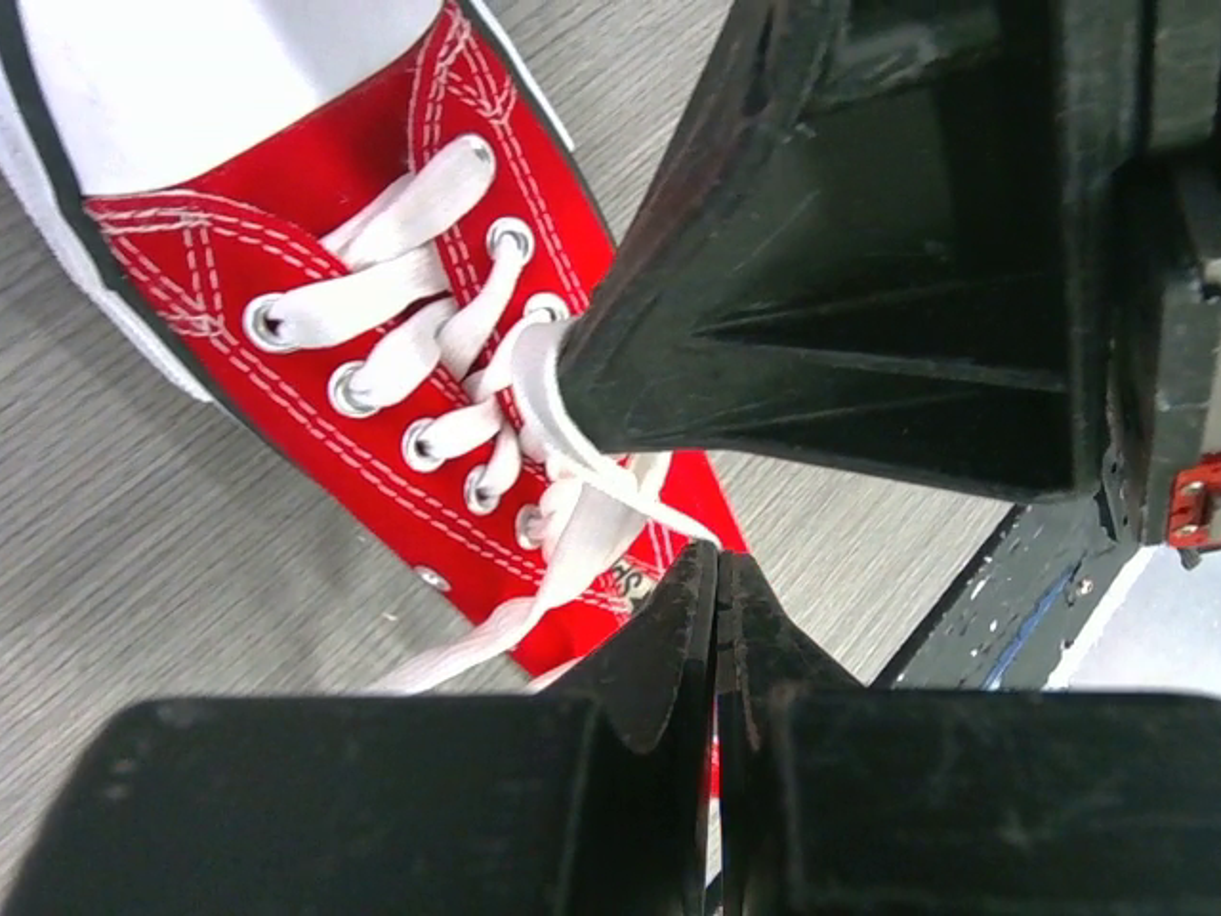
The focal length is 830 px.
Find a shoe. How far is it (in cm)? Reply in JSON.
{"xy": [285, 163], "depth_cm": 13.1}
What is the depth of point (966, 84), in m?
0.072
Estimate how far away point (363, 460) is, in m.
0.146
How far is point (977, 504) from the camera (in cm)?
36.2
